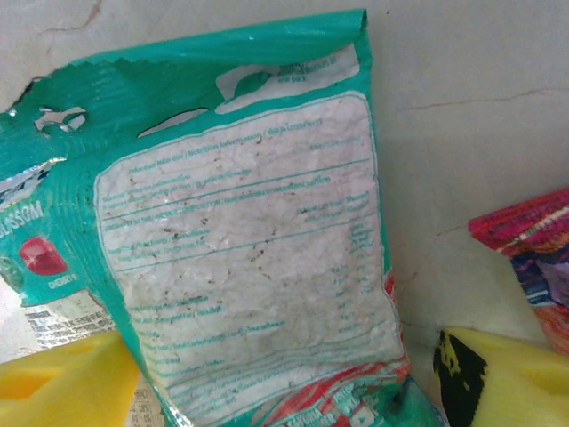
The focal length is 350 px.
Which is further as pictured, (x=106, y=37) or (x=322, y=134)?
(x=106, y=37)

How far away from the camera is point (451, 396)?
85 millimetres

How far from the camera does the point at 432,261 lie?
8.1cm

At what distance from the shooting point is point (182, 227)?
2.63 inches

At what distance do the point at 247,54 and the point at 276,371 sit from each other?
60mm

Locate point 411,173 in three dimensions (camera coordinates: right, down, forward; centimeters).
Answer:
(2.8, -0.9, 7.4)

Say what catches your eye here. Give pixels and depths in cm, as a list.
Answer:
- green packet [249, 231]: 6.5 cm

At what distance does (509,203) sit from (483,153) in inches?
0.46

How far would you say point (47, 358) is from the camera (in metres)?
0.07

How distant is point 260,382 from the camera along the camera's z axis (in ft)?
0.23

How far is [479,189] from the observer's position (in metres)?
0.07

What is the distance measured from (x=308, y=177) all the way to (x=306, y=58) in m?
0.02

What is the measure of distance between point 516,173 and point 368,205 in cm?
2.9

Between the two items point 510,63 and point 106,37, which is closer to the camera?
point 510,63

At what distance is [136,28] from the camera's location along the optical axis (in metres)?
0.09

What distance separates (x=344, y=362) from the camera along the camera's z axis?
0.234 ft

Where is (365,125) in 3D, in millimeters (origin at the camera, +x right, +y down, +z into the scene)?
(16, -16, 64)
